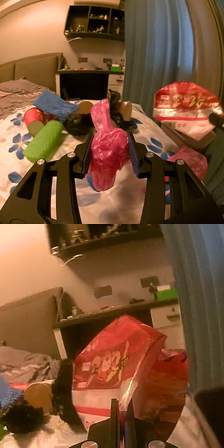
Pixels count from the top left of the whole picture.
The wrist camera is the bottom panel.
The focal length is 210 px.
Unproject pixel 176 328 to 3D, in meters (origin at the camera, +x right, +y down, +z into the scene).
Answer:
(0.457, -0.059, 1.407)

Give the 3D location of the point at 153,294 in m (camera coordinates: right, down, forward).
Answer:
(0.394, -0.406, 1.946)

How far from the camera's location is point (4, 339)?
6.081ft

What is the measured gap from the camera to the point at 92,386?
0.490 feet

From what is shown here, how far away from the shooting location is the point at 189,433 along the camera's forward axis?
278mm

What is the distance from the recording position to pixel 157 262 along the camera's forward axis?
189.8 centimetres

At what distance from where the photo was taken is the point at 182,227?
92.0 centimetres

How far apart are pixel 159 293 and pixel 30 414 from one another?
62.04 inches

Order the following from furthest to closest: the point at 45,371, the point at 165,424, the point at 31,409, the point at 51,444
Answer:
the point at 45,371, the point at 31,409, the point at 51,444, the point at 165,424

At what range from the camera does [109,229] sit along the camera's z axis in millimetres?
1692

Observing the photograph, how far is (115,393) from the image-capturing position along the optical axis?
131 mm

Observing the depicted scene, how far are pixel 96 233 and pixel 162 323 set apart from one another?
102.4cm

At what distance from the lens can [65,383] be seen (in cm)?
34.5

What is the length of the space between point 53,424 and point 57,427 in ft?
0.053

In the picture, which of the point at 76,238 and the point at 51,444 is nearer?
the point at 51,444

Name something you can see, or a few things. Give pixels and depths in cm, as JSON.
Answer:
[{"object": "red wrapper", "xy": [121, 364], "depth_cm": 13.9}]

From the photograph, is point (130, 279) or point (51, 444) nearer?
point (51, 444)

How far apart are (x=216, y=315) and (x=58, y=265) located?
5.402 ft
